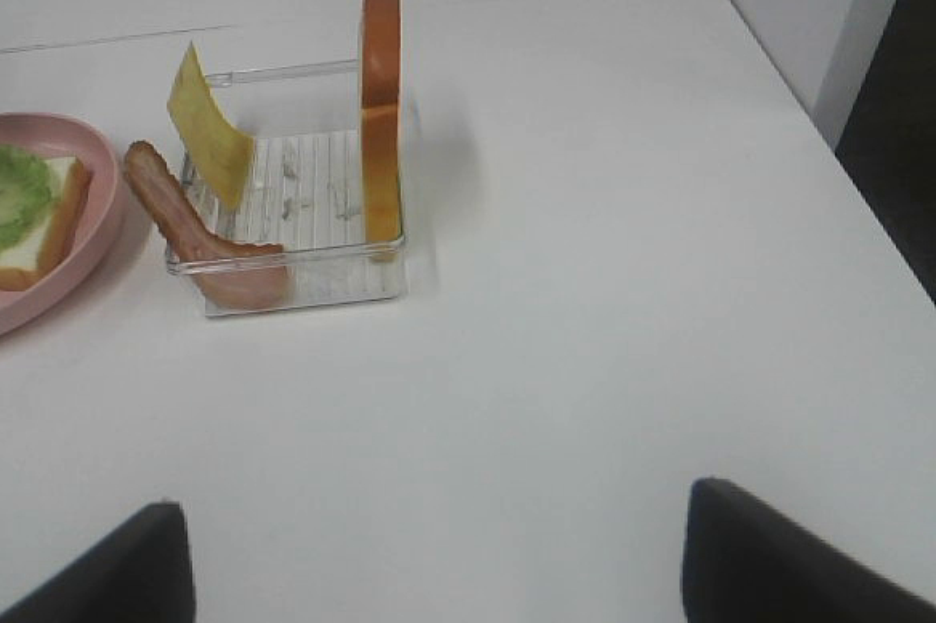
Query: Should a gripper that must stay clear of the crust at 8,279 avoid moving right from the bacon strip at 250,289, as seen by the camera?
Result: no
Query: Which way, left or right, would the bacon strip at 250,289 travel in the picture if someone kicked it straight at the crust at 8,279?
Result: left
